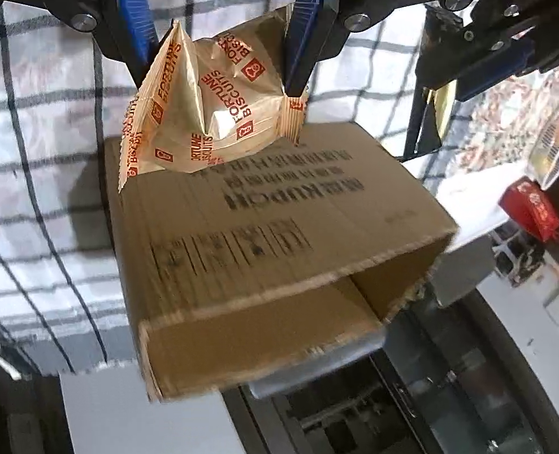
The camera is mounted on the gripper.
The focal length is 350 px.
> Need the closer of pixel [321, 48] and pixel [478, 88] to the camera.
pixel [321, 48]
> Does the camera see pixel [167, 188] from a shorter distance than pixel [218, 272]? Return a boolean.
false
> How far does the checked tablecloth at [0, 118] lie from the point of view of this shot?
0.169 m
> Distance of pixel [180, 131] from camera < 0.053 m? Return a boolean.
false
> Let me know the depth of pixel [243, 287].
0.160 m
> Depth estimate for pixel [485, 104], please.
0.447 m
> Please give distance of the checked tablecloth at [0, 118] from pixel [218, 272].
0.180 m
